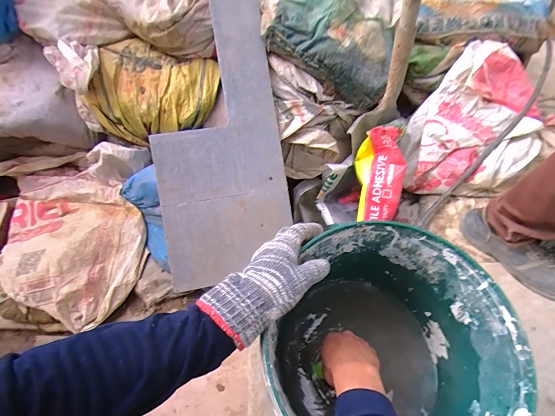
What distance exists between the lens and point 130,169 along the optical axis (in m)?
0.804

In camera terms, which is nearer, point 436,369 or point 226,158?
point 436,369

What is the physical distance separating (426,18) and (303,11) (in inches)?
12.82

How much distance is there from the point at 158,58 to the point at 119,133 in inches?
8.14

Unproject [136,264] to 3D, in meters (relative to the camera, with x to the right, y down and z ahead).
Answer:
(-0.328, 0.131, 0.722)

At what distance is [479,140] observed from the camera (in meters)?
0.784

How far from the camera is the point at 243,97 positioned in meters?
0.727

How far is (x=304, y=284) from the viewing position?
364 mm

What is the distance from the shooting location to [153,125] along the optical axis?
754 millimetres

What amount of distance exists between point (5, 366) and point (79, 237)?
0.524 m

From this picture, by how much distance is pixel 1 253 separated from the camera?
741mm

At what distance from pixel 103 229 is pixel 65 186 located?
0.204m

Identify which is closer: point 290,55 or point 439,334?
point 439,334

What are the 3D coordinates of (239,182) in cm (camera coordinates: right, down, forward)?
(-8.8, -6.0, 72.4)

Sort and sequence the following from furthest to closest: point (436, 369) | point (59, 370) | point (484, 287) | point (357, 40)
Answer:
point (357, 40)
point (436, 369)
point (484, 287)
point (59, 370)

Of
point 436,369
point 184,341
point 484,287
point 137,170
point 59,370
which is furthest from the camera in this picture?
point 137,170

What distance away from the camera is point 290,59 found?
73.6cm

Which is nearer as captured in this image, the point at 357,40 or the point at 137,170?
the point at 357,40

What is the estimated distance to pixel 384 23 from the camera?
0.738 meters

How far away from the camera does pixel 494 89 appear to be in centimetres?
81.4

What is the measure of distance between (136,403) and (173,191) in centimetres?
44.8

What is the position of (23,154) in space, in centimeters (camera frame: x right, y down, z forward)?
(-65.7, -13.8, 80.5)

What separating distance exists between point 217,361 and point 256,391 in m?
0.336
